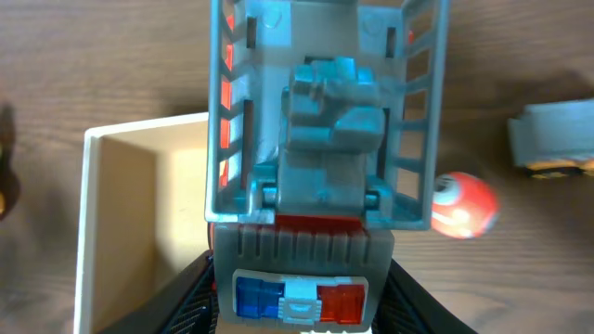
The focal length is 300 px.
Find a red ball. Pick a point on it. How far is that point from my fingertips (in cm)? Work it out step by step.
Where the fingertips would meet: at (293, 276), depth ~ 9.5 cm
Red ball: at (460, 204), depth ~ 24.8 cm
Forward = object depth - fingertip depth = 24.8 - 9.5 = 15.3 cm
Right of the fingertips ~ 13.8 cm
Down from the fingertips ~ -0.3 cm
Distance = sqrt(forward**2 + right**2 + down**2) = sqrt(15.3**2 + 13.8**2 + (-0.3)**2) = 20.6 cm
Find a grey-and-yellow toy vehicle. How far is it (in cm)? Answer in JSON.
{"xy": [551, 144], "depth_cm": 23.7}
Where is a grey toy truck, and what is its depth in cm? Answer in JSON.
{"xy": [325, 139], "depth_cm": 6.7}
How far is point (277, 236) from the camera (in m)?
0.072
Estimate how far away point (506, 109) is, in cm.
30.6
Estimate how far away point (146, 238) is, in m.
0.329
